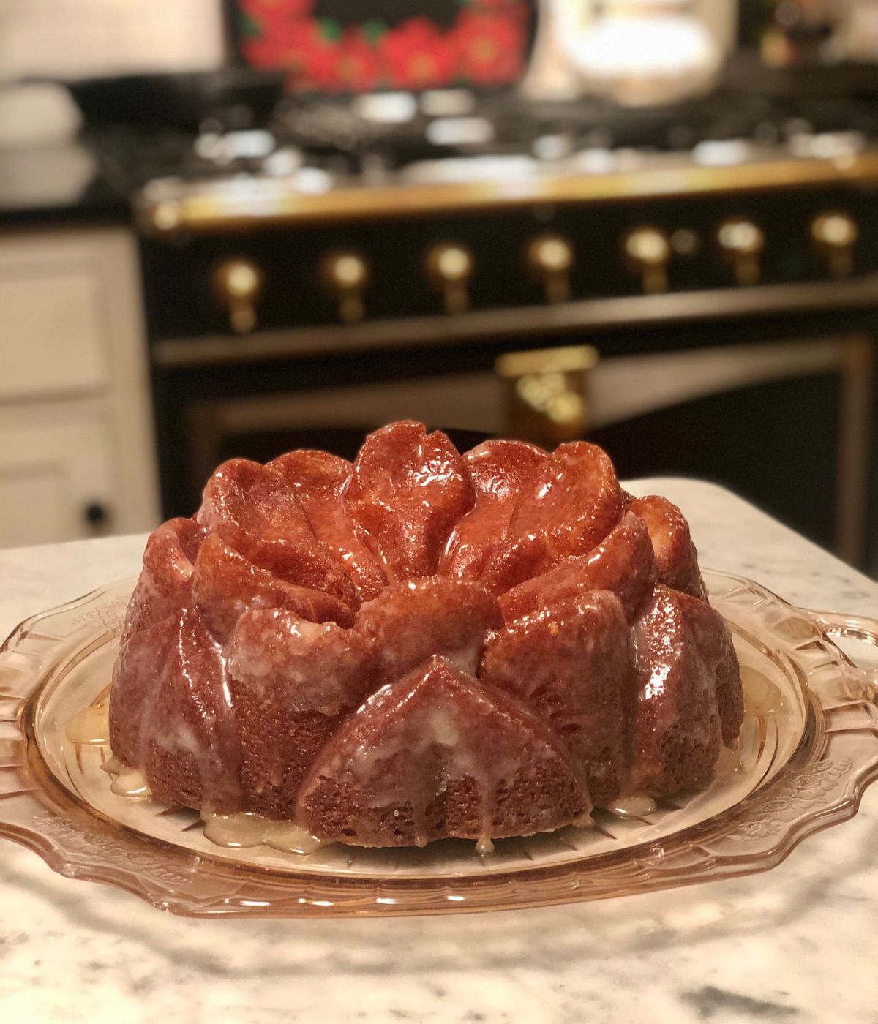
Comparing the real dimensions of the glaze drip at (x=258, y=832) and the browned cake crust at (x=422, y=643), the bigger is the browned cake crust.
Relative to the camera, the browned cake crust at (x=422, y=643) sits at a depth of 0.881 metres.
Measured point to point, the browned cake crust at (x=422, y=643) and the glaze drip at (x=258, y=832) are 0.103 metres apart.
